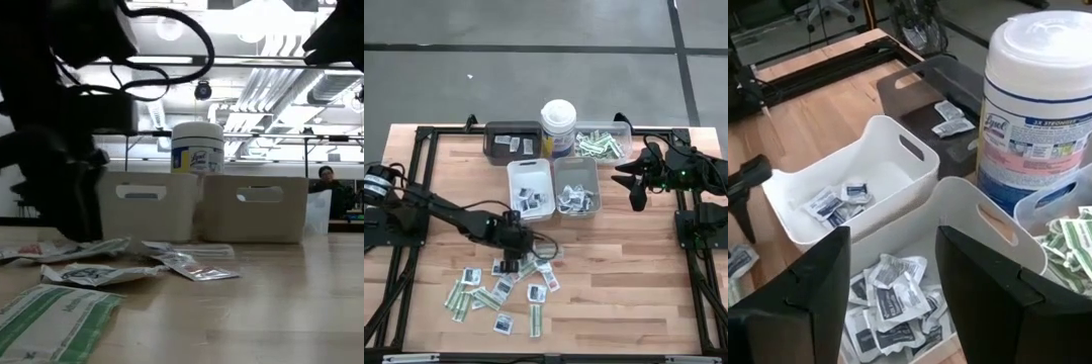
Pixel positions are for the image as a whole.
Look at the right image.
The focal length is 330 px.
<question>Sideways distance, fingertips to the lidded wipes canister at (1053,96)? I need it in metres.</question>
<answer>right: 0.140</answer>
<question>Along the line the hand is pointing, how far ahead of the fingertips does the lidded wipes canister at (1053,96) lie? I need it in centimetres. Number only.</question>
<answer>17.5</answer>
